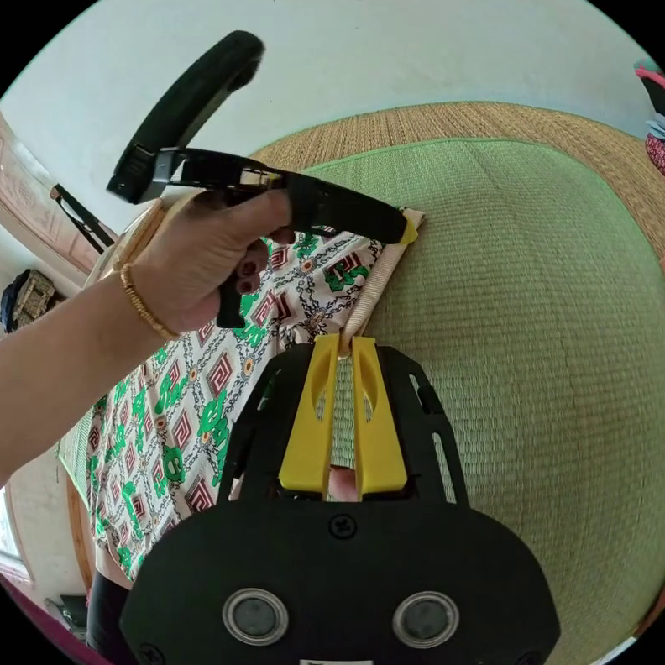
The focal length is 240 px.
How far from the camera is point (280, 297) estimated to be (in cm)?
26.5

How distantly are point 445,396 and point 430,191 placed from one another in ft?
0.839

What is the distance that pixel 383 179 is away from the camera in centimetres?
30.8

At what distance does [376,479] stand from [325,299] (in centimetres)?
20.0

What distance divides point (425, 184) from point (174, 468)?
49.0cm

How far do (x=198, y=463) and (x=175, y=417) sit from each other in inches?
3.28

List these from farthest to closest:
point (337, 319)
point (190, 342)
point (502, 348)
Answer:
1. point (190, 342)
2. point (337, 319)
3. point (502, 348)

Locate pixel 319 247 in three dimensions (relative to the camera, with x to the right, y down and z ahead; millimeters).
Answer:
(-17, -107, 287)

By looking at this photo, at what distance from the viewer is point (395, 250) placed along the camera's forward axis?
225 millimetres

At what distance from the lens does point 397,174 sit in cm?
30.2

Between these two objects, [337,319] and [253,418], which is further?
[337,319]

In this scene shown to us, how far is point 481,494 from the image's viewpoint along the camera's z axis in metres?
0.122

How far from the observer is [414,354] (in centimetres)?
18.8

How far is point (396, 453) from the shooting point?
0.211ft

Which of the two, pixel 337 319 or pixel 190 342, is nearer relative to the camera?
pixel 337 319

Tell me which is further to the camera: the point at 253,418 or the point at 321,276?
the point at 321,276

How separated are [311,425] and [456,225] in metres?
0.256

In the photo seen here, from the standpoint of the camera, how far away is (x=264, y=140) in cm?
58.6

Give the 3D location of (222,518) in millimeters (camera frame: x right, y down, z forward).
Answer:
(-27, 44, 42)

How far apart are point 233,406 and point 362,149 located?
0.484 meters

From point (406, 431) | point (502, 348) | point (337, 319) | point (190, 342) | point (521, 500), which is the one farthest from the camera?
point (190, 342)

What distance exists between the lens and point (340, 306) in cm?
22.9

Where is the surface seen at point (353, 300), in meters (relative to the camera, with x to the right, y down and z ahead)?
(0.021, -0.031, 0.227)
